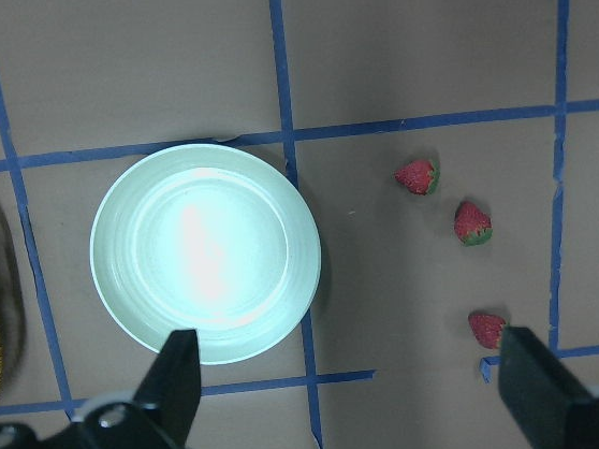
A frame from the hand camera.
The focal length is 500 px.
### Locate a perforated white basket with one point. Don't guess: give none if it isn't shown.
none

